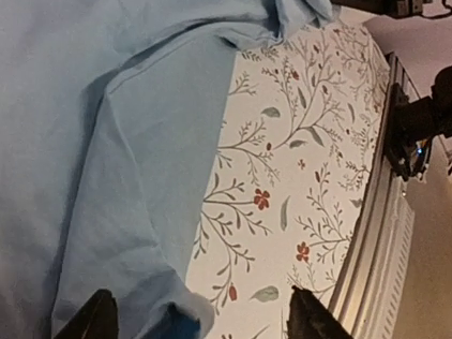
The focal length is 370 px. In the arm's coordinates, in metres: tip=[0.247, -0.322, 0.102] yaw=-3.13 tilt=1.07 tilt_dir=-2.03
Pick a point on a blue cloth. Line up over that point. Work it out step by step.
Blue cloth: pixel (47, 156)
Going straight down, the gripper lands at: (75, 291)
Error right in the picture ≈ -0.028 m
Error up in the picture ≈ 0.061 m
Picture right, in the arm's axes = (cos(yaw), sin(yaw)) = (cos(-3.13), sin(-3.13)) = (-1.000, -0.012)
Picture up, in the arm's axes = (-sin(yaw), cos(yaw)) = (0.012, -1.000)
Move = error right × picture right + error up × picture up = -0.028 × (-1.000, -0.012) + 0.061 × (0.012, -1.000) = (0.029, -0.061) m
New position = tip + move = (0.247, -0.322) + (0.029, -0.061) = (0.276, -0.383) m
Length of the move = √(0.029² + (-0.061)²) = 0.068 m
Already lined up (within 0.02 m)? 0.068 ≥ 0.02, so no
